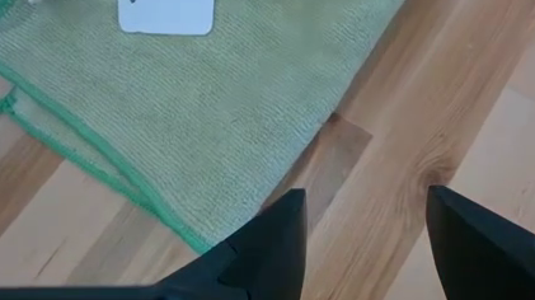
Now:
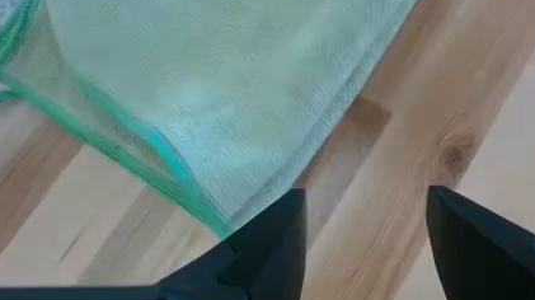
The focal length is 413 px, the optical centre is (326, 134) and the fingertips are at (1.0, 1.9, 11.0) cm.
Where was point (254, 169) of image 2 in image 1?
[234, 192]
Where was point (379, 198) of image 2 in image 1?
[358, 219]
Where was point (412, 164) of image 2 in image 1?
[391, 186]
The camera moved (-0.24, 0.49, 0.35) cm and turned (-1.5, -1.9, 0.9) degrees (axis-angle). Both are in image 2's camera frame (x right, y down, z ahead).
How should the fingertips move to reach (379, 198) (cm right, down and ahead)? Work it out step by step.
In image 1: (358, 219)
Lens distortion: small
Corrected for the turn = (358, 219) rotated by (1.5, 1.9, -0.9) degrees = (373, 207)
Parallax in y = 207 - 198 = 9 px, too small to triangulate
Depth by eye ≈ 19.6 cm
Right of the camera = (x - centre x) * depth / focal length = (379 - 326) * 19.6 / 413 = 2.5 cm
Down from the camera = (y - centre y) * depth / focal length = (198 - 134) * 19.6 / 413 = 3.0 cm
From the fingertips = (right, down, depth) - fingertips = (2.5, 3.0, 19.6) - (1.0, 1.9, 11.0) = (1.5, 1.1, 8.6) cm
Is that point where the fingertips would close? no
